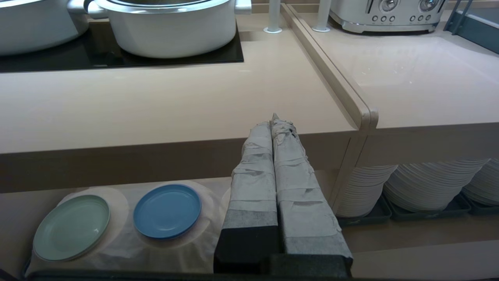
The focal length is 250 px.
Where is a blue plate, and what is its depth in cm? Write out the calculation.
Position in the image: (167, 212)
Opposite edges: (134, 211), (200, 211)
Apparent span = 200 - 134 = 66 px
Physical span ≈ 19.0 cm
Depth = focal length × physical span / apparent span = 250 × 19.0 / 66 = 72.0 cm
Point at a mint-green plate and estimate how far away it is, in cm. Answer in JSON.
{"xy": [71, 228], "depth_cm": 70.3}
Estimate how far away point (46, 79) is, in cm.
51.9
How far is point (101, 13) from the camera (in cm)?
59.5
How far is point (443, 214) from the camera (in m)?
0.785
